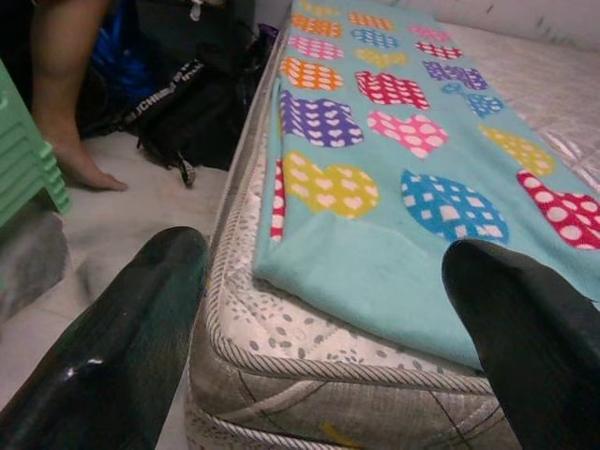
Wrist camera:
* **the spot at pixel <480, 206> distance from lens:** 18.0 in
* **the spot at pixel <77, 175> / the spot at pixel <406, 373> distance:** 37.1 in
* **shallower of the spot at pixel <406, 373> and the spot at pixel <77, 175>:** The spot at pixel <406, 373>
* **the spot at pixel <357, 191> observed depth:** 17.2 in
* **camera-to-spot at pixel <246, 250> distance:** 13.8 in
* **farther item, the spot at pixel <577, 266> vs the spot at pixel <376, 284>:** The spot at pixel <577, 266>
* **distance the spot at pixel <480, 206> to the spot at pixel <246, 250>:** 11.5 in
